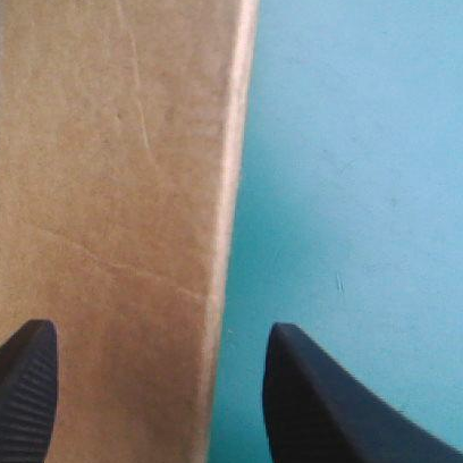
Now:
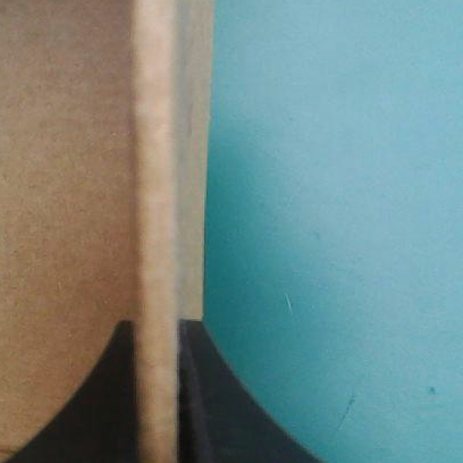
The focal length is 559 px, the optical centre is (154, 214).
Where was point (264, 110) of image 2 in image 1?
[341, 6]
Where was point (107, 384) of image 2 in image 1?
on the gripper
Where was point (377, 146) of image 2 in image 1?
out of view
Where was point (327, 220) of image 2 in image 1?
[404, 178]
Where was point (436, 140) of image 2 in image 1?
out of view
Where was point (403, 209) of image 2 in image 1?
out of view
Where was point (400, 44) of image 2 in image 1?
out of view
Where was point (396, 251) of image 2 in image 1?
out of view
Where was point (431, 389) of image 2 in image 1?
out of view
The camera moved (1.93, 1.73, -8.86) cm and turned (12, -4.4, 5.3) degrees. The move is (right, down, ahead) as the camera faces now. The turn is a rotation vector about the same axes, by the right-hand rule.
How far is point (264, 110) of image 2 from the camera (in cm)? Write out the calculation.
Match in image 1: (341, 6)
Lens distortion: small
Corrected for the turn = (341, 6) rotated by (-12, 4.4, -5.3) degrees = (364, 110)
Parallax in x = 364 - 264 = 100 px
Pixels from centre = 364 - 154 = 210 px
Depth = (focal length * move right - pixels from centre * move ahead) / parallax = (559 * 1.93 - 210 * (-8.86)) / 100 = (1078.87 - (-1860.6)) / 100 = 2939.47 / 100 = 29.4 cm
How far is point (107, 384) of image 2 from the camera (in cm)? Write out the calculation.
Match in image 1: it moves with the camera, so can't triangulate
Depth: about 9.1 cm
